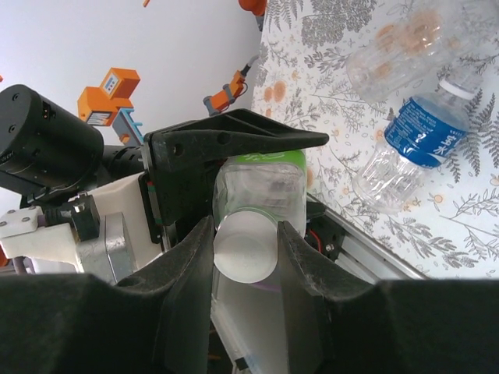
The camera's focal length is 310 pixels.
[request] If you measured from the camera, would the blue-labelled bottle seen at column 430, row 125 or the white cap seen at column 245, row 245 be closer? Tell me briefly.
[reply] The nearer one is the white cap.
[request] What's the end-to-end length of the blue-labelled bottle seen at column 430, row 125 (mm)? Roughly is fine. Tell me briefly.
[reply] It's 189 mm long.
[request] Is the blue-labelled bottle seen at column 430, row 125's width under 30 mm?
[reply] No
